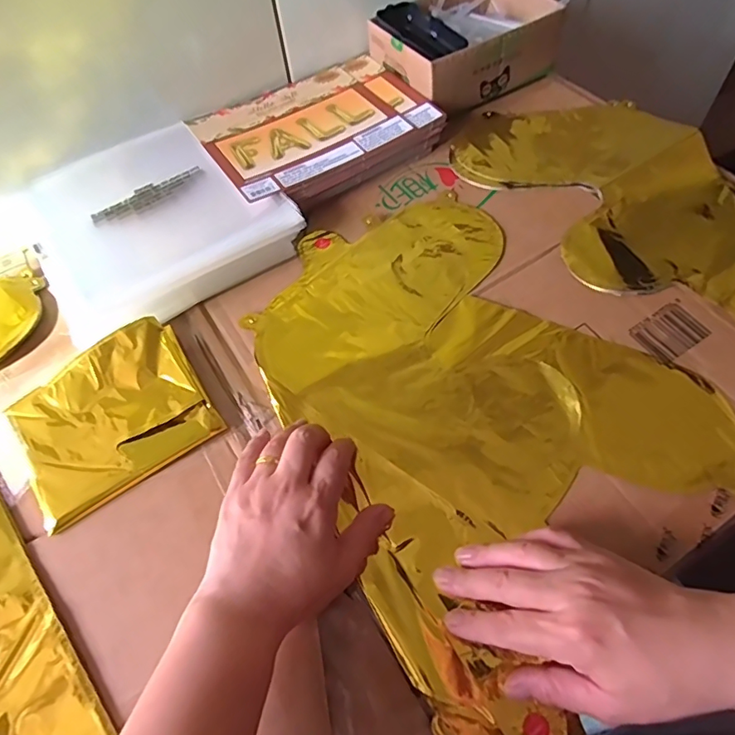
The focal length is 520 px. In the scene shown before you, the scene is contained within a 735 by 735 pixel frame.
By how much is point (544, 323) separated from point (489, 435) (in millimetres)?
116

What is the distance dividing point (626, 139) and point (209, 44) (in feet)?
1.48

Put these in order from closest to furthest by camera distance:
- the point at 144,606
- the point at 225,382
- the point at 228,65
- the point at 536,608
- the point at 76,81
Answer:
the point at 536,608 < the point at 144,606 < the point at 225,382 < the point at 76,81 < the point at 228,65

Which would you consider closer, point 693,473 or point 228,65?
point 693,473

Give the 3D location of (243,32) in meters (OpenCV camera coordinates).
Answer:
(-0.132, -0.357, 0.550)

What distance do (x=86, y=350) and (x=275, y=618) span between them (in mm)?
280

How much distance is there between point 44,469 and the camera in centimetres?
39.3

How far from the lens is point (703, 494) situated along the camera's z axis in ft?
1.19

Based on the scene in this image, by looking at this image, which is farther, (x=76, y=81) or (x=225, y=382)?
(x=76, y=81)

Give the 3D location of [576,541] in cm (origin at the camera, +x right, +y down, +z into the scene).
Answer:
(12.9, 10.7, 31.8)

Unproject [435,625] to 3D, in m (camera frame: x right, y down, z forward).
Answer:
(0.043, 0.164, 0.328)

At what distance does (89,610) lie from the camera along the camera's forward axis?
346mm

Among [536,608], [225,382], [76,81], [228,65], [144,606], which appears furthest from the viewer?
[228,65]

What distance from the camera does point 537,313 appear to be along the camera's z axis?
44.5cm

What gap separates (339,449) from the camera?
1.147 feet

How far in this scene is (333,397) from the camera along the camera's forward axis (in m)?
0.41

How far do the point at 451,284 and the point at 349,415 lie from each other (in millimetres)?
154

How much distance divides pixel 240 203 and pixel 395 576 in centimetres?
36.2

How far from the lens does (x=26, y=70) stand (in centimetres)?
46.6

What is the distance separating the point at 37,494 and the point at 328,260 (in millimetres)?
306

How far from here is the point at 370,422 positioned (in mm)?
399

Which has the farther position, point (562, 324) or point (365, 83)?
point (365, 83)

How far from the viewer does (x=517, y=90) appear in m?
0.61
